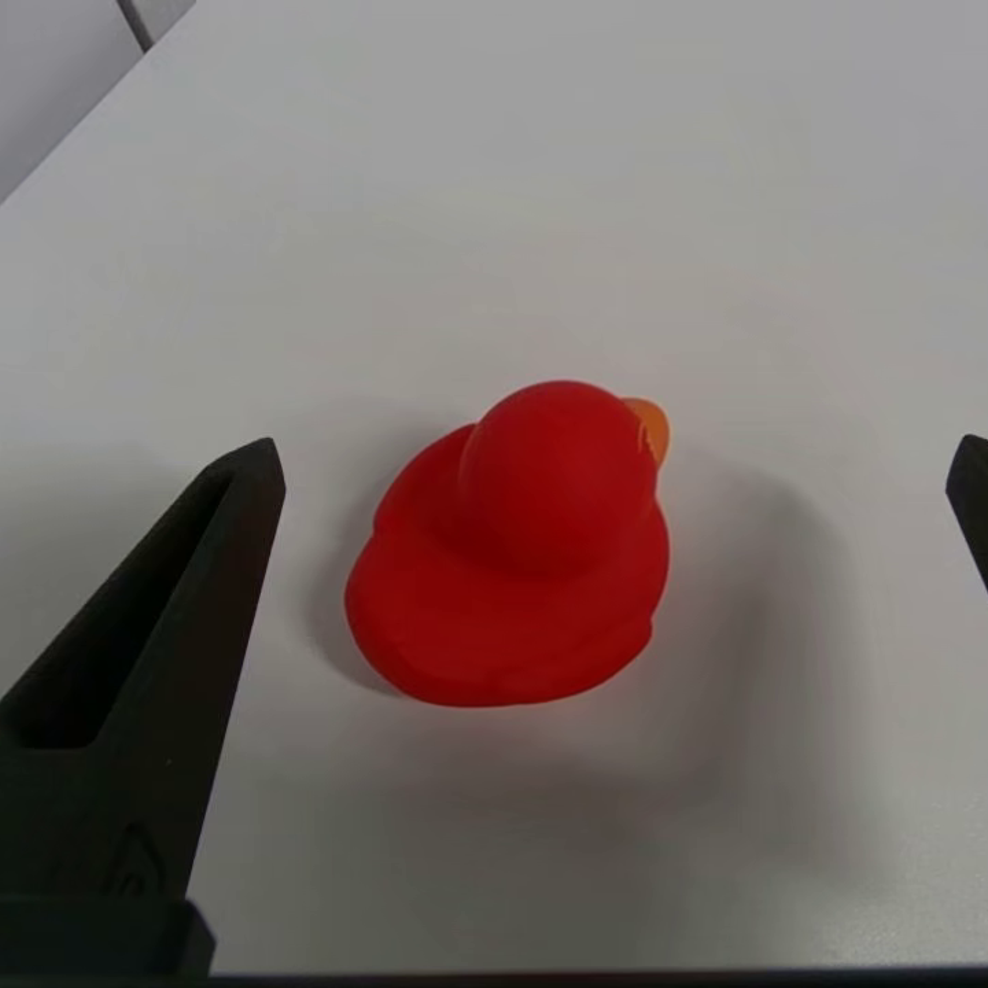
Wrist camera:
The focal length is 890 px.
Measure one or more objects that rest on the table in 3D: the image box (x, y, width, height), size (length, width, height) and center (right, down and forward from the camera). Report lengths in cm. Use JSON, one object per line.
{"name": "red rubber duck", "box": [346, 381, 322, 326], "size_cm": [4.5, 3.9, 4.1], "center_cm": [0.2, 1.1, 13.0]}

